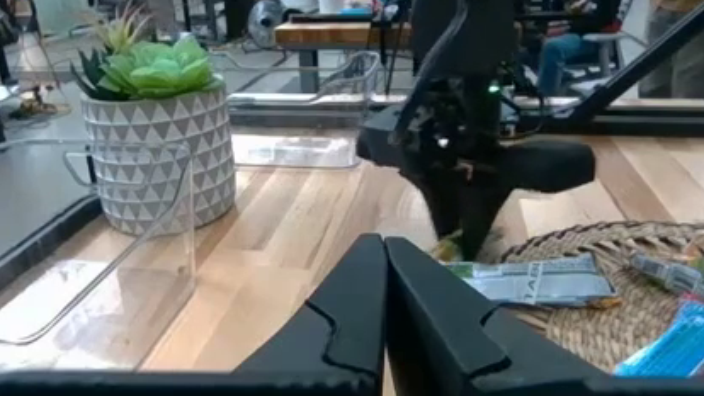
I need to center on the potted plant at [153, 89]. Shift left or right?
left
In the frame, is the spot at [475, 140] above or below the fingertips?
above
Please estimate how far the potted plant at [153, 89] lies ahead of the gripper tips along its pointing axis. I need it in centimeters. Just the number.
36.2
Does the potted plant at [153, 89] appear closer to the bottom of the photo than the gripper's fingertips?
no
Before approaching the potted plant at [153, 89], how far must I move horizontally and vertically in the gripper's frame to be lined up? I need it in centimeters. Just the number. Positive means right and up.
[-16.9, -3.9]
